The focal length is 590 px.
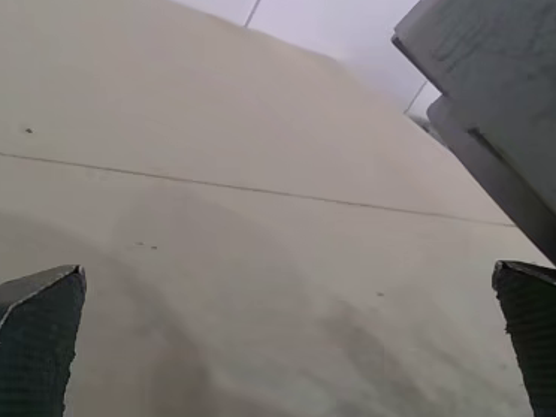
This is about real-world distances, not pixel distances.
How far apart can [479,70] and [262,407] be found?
0.449 ft

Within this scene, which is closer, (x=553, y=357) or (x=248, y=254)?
(x=553, y=357)

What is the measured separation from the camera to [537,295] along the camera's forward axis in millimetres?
89

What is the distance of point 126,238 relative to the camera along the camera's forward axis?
0.775 ft

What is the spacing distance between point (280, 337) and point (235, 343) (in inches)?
0.96

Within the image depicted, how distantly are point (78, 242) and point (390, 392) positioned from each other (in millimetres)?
138

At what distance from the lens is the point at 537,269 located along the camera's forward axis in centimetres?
9.0

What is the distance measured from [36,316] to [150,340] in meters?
0.121

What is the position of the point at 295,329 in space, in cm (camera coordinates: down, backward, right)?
(5.1, -24.5, 0.7)

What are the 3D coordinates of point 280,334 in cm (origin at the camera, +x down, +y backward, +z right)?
(5.1, -23.8, 0.1)

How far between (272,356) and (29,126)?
155 mm

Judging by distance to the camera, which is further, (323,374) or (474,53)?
(323,374)

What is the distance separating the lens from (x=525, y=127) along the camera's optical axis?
0.095 meters

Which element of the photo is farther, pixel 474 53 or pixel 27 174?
pixel 27 174

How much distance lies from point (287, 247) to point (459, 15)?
209mm

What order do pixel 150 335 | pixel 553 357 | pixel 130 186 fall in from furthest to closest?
pixel 130 186 → pixel 150 335 → pixel 553 357

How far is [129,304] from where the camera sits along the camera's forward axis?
0.205 m

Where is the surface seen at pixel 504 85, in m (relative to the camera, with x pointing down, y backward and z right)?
(-0.020, -0.097, 0.036)

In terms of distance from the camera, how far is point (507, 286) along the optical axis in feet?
0.304

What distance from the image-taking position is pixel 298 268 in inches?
11.44

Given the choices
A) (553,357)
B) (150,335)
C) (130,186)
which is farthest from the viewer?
(130,186)

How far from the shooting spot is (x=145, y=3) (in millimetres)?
582

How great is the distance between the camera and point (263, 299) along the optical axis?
25.3cm
